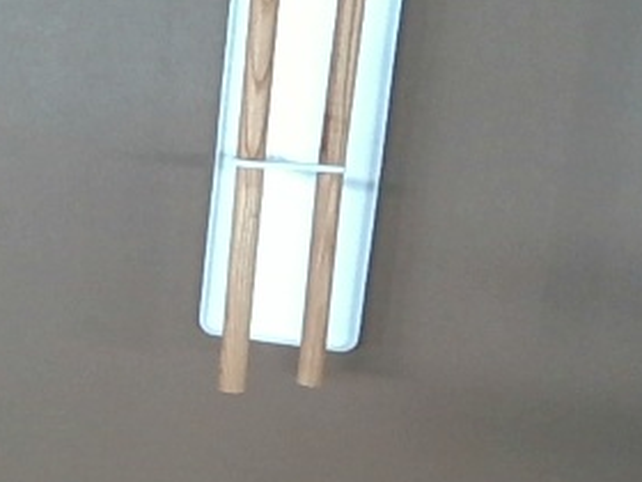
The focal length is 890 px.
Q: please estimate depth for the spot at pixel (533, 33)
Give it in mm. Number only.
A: 565
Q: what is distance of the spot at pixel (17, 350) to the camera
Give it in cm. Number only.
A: 60.1
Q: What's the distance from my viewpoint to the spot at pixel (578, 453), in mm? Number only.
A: 592
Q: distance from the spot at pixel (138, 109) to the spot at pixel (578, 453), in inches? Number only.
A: 14.5
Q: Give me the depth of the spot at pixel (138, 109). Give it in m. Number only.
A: 0.580
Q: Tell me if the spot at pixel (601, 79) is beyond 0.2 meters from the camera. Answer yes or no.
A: yes
